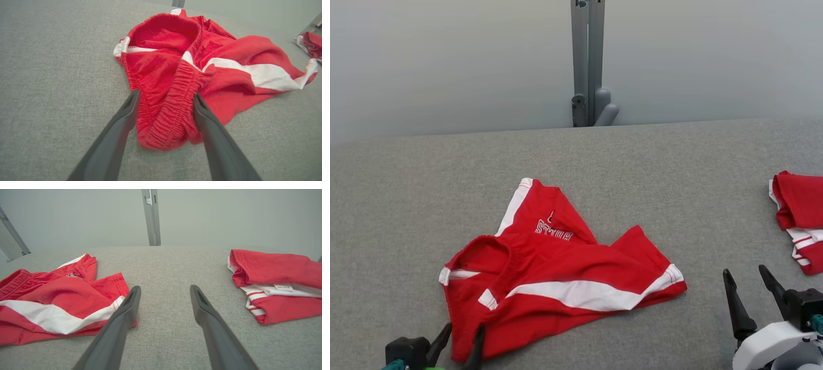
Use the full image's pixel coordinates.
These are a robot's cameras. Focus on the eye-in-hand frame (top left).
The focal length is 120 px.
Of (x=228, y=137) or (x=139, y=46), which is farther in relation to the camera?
(x=139, y=46)

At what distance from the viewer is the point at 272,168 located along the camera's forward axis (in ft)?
0.438

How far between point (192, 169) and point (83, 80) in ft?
0.501

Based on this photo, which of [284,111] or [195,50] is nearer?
[195,50]

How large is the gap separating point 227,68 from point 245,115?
6.8 centimetres

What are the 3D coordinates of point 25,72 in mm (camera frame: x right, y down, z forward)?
(-158, -15, 134)

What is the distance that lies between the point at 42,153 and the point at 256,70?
262 millimetres

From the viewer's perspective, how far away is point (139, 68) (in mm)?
158

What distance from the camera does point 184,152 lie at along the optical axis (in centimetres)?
12.5

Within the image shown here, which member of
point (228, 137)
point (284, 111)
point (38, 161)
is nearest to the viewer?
point (228, 137)

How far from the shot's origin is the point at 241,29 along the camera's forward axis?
33.2cm

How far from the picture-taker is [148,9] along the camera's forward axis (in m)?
0.304

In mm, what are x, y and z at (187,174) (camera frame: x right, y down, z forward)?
(25, 86, 116)

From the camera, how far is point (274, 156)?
141 mm

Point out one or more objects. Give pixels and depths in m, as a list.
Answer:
- bunched elastic waistband [173,110]: 0.098 m

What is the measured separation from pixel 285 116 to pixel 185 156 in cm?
17.0

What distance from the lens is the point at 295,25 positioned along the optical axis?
0.845m

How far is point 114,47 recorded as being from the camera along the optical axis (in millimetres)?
168
